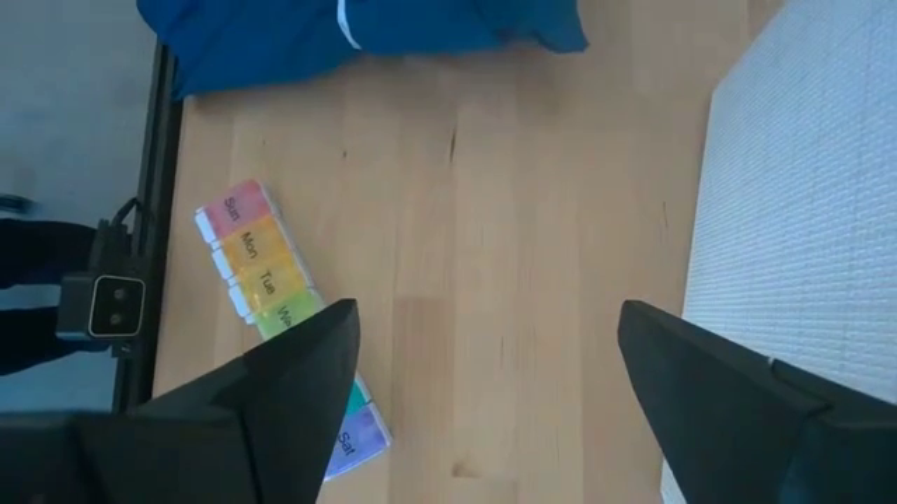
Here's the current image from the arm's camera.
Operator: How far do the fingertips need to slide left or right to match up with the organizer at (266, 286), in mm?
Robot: Something like 143 mm to the left.
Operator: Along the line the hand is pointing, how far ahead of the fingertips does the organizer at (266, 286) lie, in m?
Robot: 0.205 m in the pointing direction.
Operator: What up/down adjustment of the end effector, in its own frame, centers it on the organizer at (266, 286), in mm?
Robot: It's 85 mm down.
